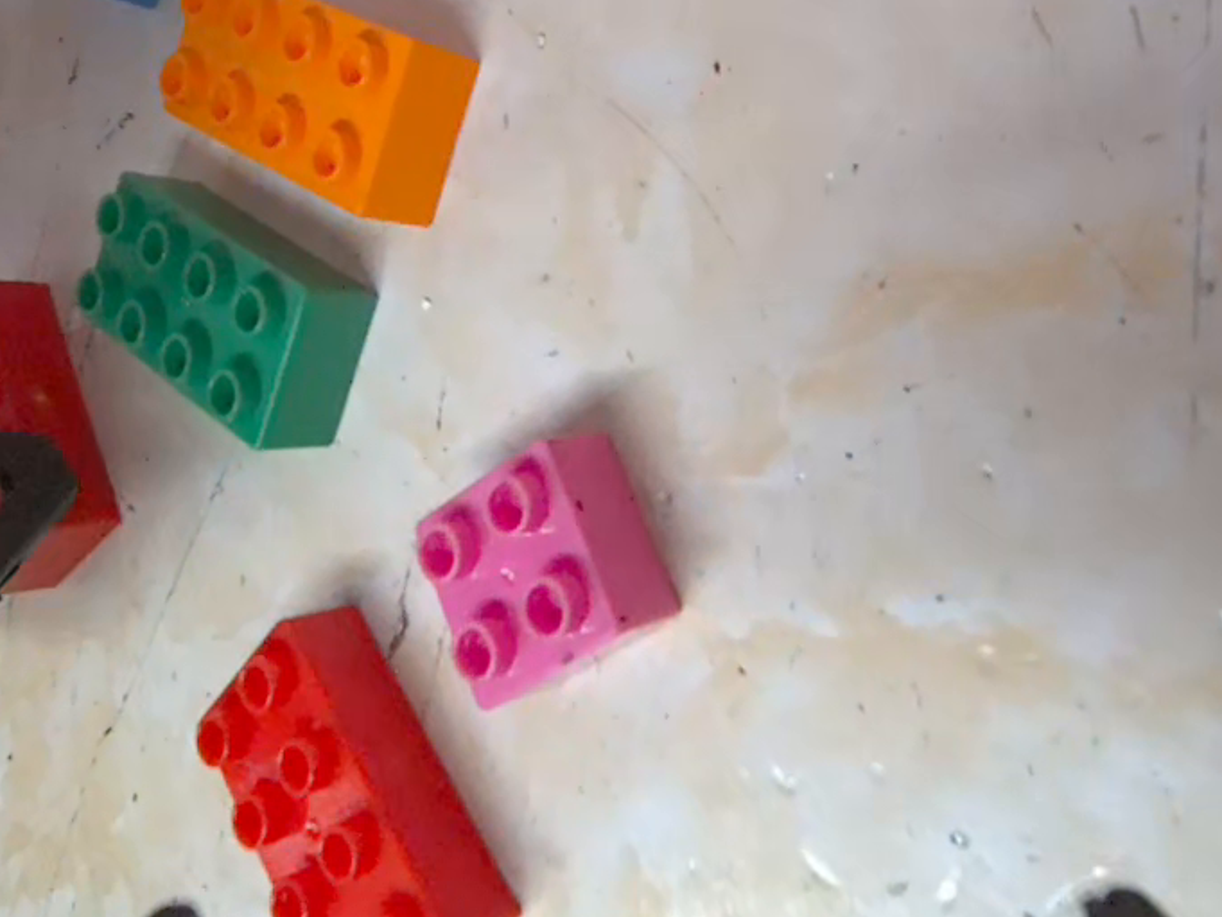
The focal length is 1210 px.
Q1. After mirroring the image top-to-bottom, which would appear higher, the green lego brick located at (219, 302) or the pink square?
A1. the pink square

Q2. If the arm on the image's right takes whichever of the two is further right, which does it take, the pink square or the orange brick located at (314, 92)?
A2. the pink square

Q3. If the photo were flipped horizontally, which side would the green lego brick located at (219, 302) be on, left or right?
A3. right

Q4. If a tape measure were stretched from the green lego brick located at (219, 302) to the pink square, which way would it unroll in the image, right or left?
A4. right

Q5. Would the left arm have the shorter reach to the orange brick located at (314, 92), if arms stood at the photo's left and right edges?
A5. yes

